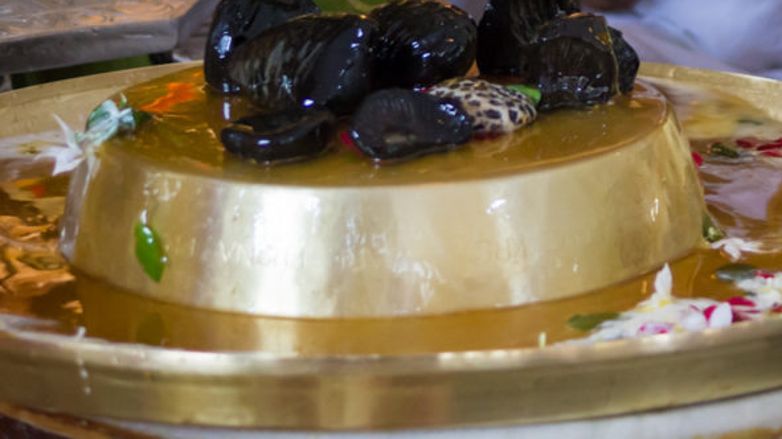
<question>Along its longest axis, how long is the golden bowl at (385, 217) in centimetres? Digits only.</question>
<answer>24.1</answer>
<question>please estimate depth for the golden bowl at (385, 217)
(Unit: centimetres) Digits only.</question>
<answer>85.5</answer>
